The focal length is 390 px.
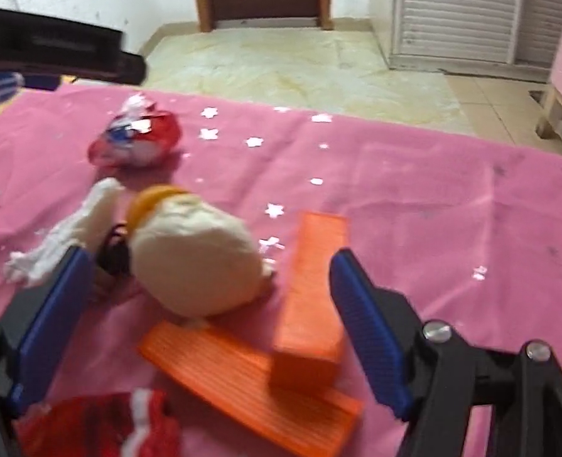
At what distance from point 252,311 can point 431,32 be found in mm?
2005

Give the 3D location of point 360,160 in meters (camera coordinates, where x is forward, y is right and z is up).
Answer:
(0.257, 0.055, 0.044)

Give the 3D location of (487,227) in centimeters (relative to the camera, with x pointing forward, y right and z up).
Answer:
(21.2, 12.7, -0.5)

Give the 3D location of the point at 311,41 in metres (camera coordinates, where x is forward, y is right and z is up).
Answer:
(2.157, 0.216, 1.117)

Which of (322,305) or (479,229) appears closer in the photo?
(322,305)

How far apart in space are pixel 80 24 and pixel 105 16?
196.0 centimetres

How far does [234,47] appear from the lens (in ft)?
6.998

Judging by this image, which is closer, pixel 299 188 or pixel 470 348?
pixel 470 348

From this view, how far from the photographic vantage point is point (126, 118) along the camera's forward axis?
0.797ft

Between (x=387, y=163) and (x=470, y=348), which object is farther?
(x=387, y=163)

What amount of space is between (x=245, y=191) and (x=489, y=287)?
15.7cm

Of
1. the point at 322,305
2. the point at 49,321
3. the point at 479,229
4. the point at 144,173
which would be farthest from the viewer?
the point at 144,173

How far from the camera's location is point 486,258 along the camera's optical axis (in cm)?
19.9

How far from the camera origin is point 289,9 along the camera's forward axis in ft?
7.407

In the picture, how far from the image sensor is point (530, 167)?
244mm

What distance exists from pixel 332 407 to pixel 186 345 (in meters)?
0.063

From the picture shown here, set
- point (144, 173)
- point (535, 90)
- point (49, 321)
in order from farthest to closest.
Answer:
point (535, 90), point (144, 173), point (49, 321)

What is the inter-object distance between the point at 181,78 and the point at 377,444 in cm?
205.4

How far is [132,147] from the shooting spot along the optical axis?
0.777 feet

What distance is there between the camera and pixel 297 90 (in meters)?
1.771

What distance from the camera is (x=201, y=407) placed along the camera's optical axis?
0.152 metres

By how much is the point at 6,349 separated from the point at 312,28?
2608mm

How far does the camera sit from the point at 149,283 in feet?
0.523
